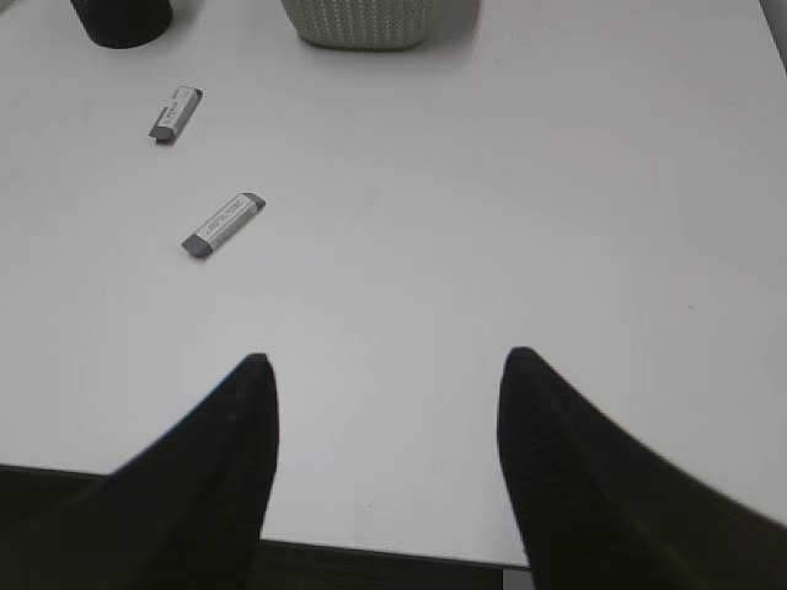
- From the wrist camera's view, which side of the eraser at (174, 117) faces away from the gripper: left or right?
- left
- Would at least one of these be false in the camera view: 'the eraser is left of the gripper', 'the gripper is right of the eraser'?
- no
